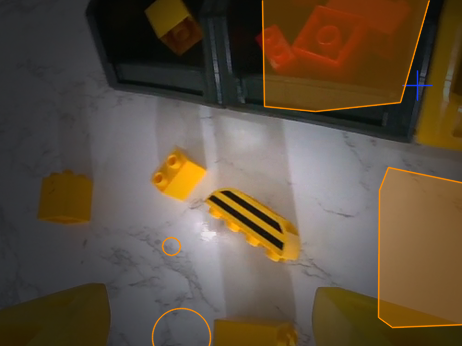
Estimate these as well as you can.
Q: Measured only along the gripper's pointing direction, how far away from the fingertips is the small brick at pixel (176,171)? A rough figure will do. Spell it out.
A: One hundred sixty-six millimetres
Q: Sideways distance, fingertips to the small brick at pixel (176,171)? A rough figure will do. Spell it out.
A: Left by twenty-six millimetres
